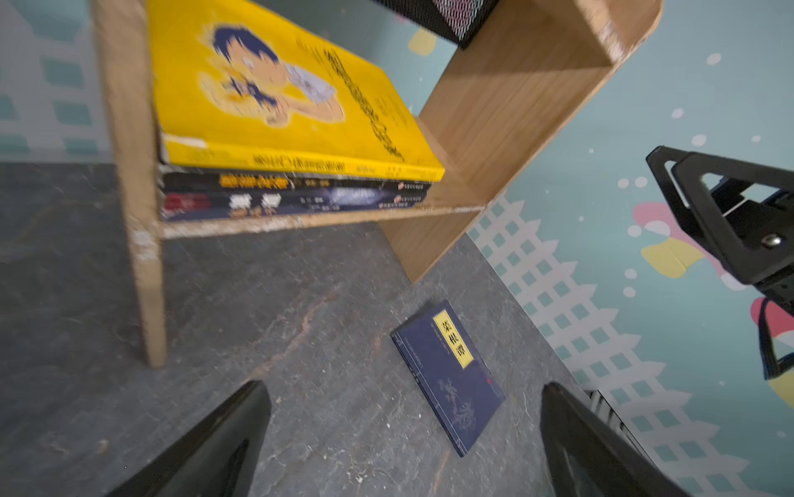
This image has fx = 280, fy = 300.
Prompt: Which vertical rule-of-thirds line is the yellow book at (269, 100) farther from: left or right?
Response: Right

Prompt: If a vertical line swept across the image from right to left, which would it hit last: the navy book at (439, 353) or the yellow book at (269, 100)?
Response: The yellow book

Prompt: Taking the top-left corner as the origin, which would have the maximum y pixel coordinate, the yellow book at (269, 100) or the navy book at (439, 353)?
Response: The navy book

